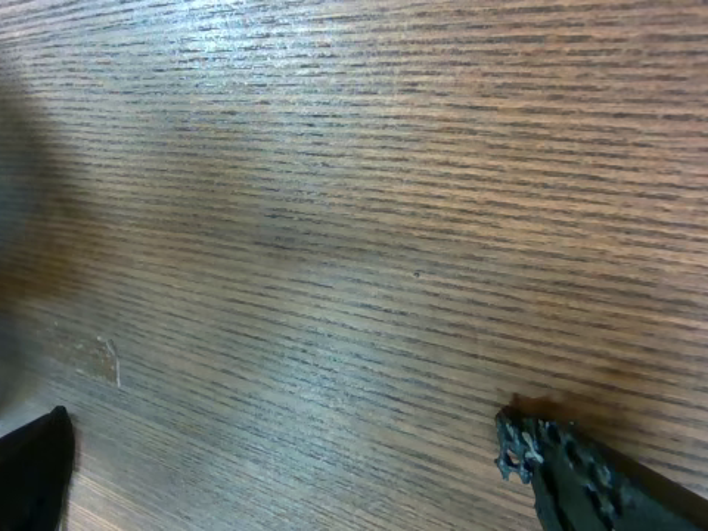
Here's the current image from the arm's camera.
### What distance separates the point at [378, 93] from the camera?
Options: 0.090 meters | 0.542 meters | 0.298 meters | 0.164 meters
0.090 meters

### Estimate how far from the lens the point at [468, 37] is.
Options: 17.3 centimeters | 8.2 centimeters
8.2 centimeters

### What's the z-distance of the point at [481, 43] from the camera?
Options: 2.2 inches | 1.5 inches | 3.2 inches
3.2 inches

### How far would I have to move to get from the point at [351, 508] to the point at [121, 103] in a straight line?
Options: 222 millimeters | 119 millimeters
119 millimeters

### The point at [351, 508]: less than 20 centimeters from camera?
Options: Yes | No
Yes

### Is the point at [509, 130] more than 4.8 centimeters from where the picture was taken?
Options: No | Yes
Yes

